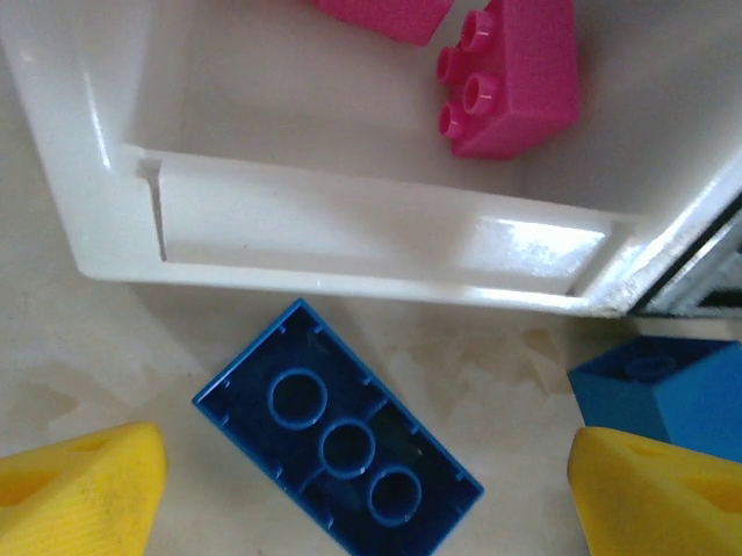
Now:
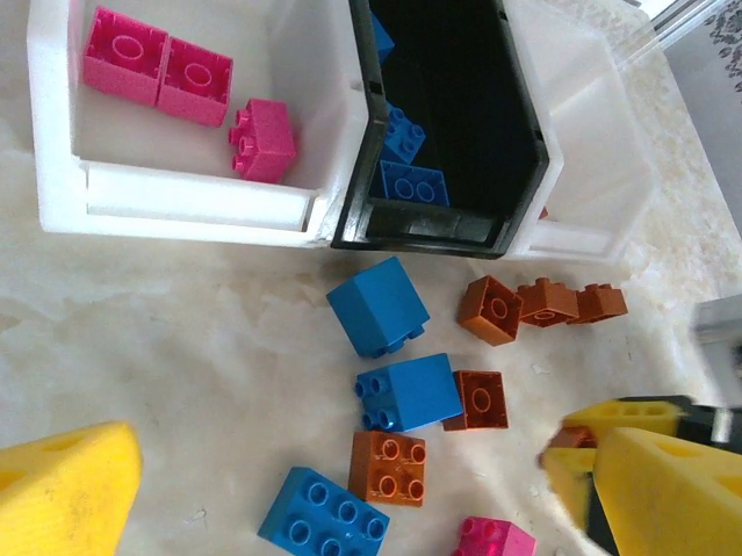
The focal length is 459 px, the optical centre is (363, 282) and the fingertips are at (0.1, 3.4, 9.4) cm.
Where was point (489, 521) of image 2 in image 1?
out of view
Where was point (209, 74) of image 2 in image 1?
out of view
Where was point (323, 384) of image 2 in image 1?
[541, 533]
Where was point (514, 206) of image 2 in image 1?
out of view
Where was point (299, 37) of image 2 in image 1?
out of view
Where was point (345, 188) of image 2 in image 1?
[701, 224]
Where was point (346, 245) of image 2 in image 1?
[650, 316]
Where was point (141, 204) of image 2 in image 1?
[266, 240]
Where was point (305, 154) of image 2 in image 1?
[601, 116]
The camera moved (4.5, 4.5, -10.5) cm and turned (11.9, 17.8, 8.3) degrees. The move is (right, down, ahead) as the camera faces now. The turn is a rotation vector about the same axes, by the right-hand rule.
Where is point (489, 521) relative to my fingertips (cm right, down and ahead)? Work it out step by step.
In image 1: out of view, so can't triangulate
Depth ≈ 23.0 cm
Right of the camera ≈ 6.4 cm
Down from the camera ≈ 12.2 cm
Offset = (right, down, depth) - fingertips = (6.4, 12.2, 23.0) - (0.1, 3.4, 9.4) = (6.3, 8.8, 13.6) cm
Would closing now pinch that exact spot? no
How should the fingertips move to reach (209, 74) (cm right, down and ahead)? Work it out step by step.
In image 1: out of view, so can't triangulate
Depth ≈ 22.8 cm
Right of the camera ≈ -7.8 cm
Down from the camera ≈ -10.4 cm
Offset = (right, down, depth) - fingertips = (-7.8, -10.4, 22.8) - (0.1, 3.4, 9.4) = (-7.9, -13.8, 13.4) cm
Would closing now pinch that exact spot? no
